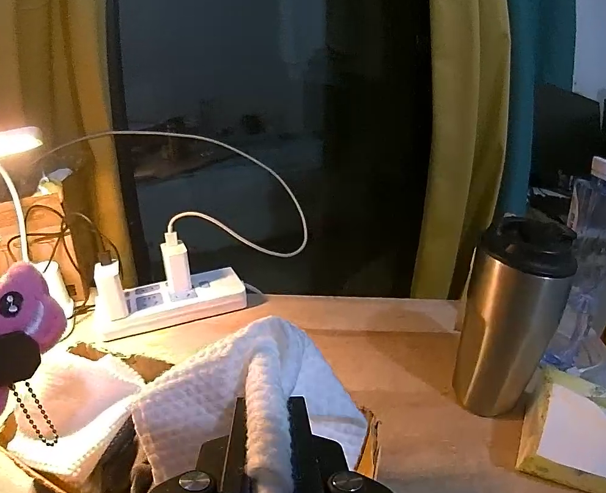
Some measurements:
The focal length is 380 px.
distance camera to the tissue pack seen at x=579, y=441: 0.202 m
the power strip seen at x=175, y=301 to the toy seen at x=13, y=307 straight line: 0.321 m
pixel x=367, y=63 distance from lens: 0.824 m
pixel x=157, y=68 depth value: 0.676 m
